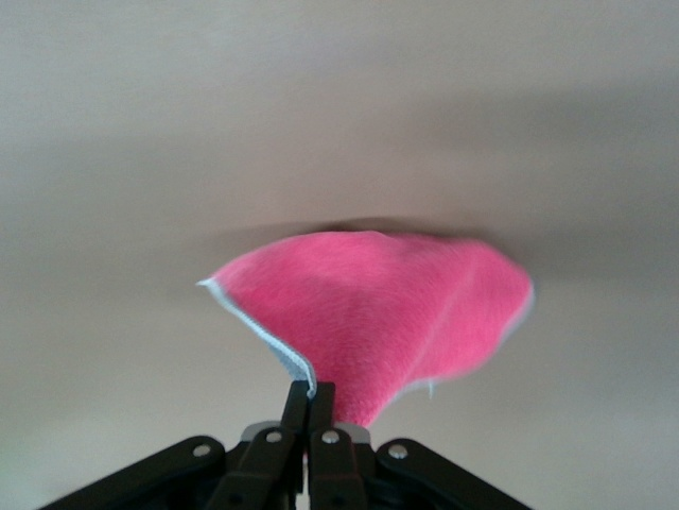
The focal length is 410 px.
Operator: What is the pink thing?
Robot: A fuzzy cloth
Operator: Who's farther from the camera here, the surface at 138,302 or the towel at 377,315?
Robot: the surface at 138,302
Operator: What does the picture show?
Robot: A black gripper holds a pink cloth with light blue edges in front of a plain greyish-beige surface.
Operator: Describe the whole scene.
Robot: A black gripper at the bottom of the view is pinching a pink cloth with pale blue edging by its corner. The cloth is fuzzy and spreads out above the gripper's fingers. Behind it is a plain, blurry greyish-beige surface with soft shadows.
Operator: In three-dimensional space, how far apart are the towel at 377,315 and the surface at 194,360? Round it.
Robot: 10 inches
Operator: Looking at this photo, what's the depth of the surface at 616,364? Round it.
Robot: 13 inches
